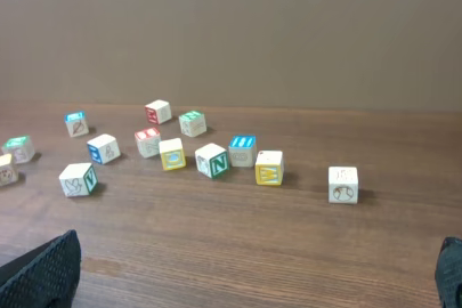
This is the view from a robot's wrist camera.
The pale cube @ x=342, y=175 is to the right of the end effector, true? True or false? True.
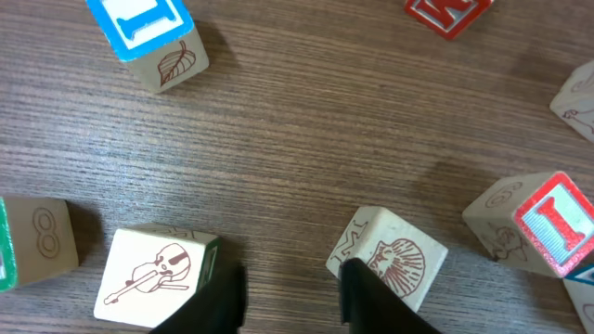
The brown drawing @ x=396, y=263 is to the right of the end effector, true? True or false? True.
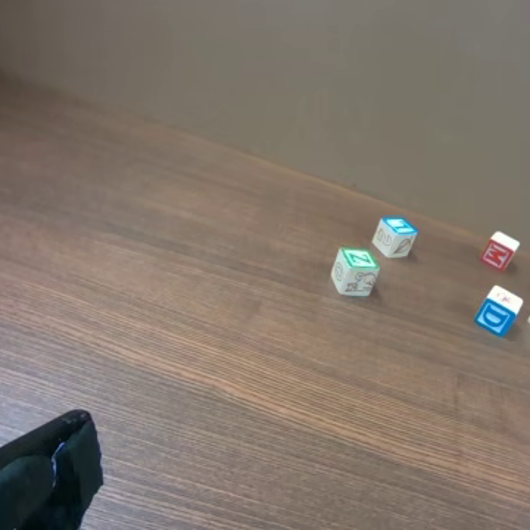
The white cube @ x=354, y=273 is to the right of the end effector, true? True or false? True.
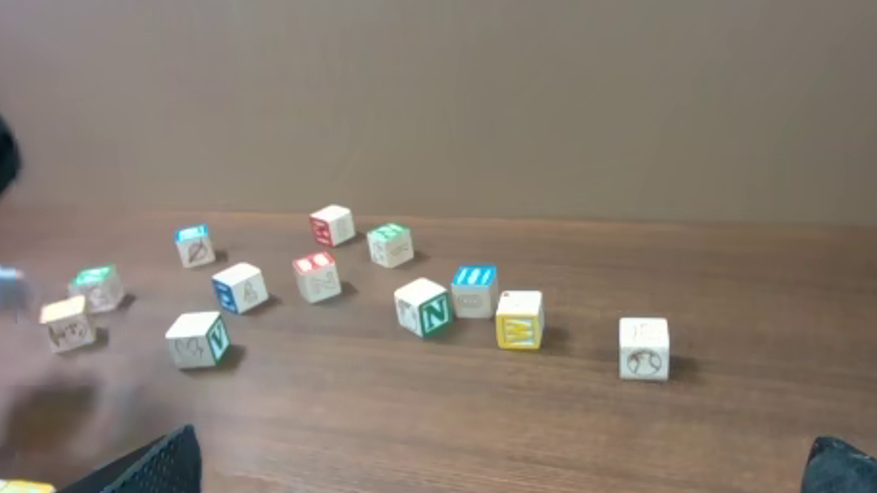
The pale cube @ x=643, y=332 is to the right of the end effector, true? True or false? True.
